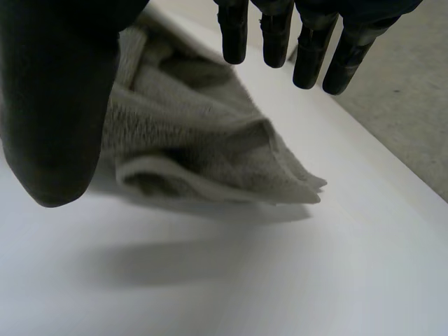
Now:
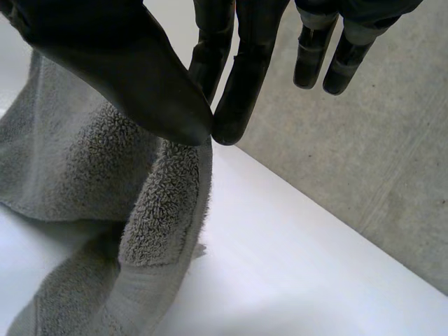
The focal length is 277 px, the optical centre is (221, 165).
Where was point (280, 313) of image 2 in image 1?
[344, 250]
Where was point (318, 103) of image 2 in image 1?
[432, 19]
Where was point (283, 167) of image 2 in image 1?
[355, 101]
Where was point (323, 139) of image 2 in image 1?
[424, 70]
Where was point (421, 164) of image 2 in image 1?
out of view
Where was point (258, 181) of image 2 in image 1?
[324, 108]
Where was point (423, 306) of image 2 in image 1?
out of view
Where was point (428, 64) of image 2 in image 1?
out of view
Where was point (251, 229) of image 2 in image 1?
[314, 151]
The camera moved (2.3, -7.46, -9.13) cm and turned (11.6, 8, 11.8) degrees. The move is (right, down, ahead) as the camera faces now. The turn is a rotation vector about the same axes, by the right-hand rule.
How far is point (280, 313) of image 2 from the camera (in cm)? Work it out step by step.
Same point in image 1: (344, 250)
Lens distortion: small
Corrected for the turn = (344, 250) rotated by (-11.6, -8, -11.8) degrees = (328, 284)
Parallax in x = 328 − 280 = 48 px
Pixels from centre = 328 − 221 = 107 px
Depth = (focal length × move right − pixels from centre × move ahead) / parallax = (277 × 2.3 − 107 × (-9.13)) / 48 = (637.1 − (-976.91)) / 48 = 1614.01 / 48 = 33.6 cm
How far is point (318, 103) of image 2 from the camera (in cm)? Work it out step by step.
Same point in image 1: (432, 19)
Lens distortion: small
Corrected for the turn = (432, 19) rotated by (-11.6, -8, -11.8) degrees = (339, 63)
Parallax in y = 63 − 103 = -40 px
Pixels from centre = 63 − 165 = -102 px
Depth = (focal length × move down − pixels from centre × move ahead) / parallax = (277 × (-7.46) − (-102) × (-9.13)) / (-40) = (-2066.42 − 931.26) / (-40) = -2997.68 / (-40) = 74.9 cm
